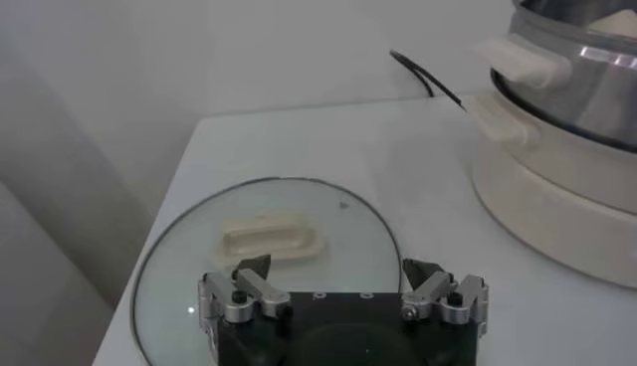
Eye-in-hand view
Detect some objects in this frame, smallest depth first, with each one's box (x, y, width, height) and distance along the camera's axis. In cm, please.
1. metal steamer pot: [483, 0, 154, 152], 25.8 cm
2. white electric cooking pot: [463, 91, 174, 196], 30.4 cm
3. glass pot lid: [130, 178, 272, 188], 35.9 cm
4. black power cord: [390, 50, 76, 60], 58.4 cm

